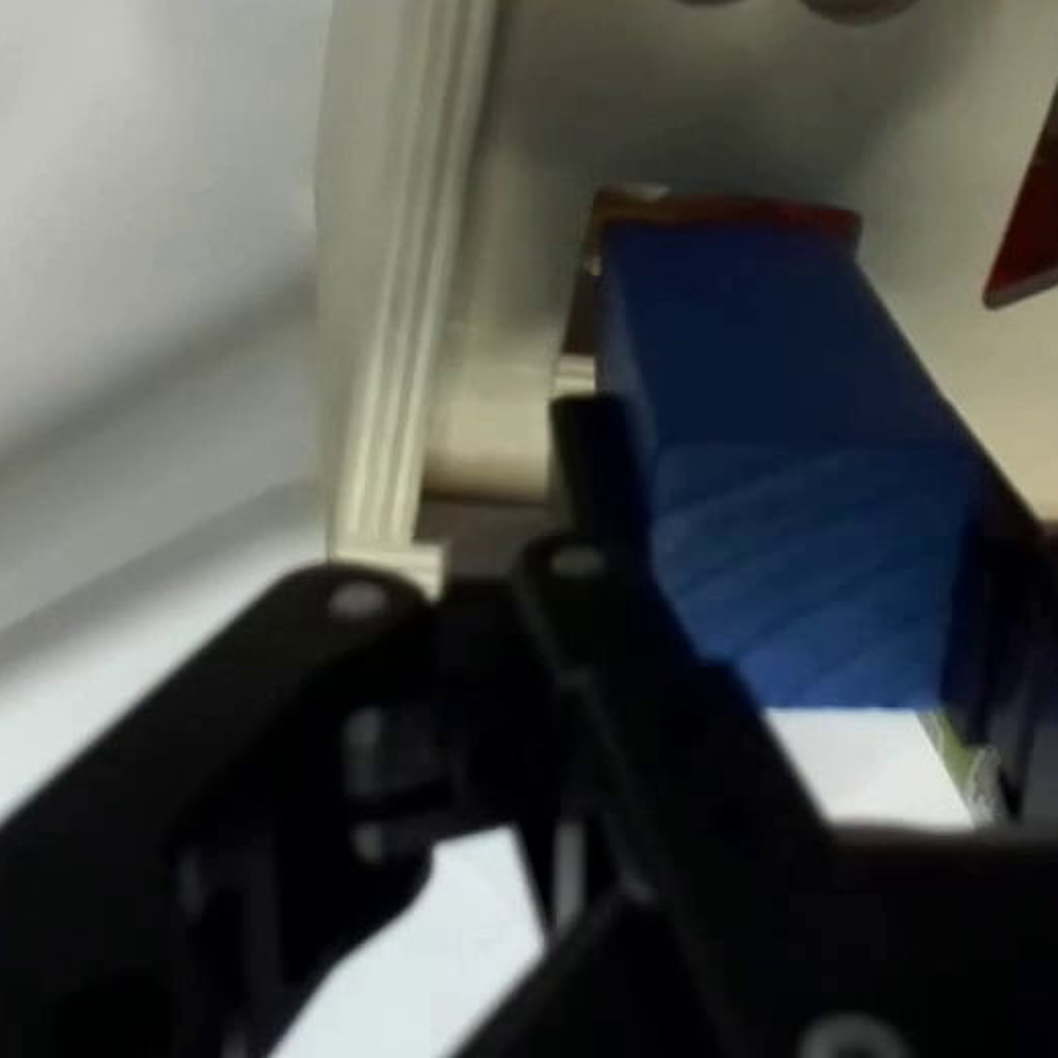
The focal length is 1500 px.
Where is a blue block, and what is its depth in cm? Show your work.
Location: (802, 443)
Edges: (641, 466), (981, 466)
Apparent size = 981 - 641 = 340 px
True size ~ 3.2 cm
Distance = focal length * true size / apparent size = 1500 * 3.2 / 340 = 14.1 cm
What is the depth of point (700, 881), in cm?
8.3
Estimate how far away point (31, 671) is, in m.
0.230
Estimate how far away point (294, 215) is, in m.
0.311
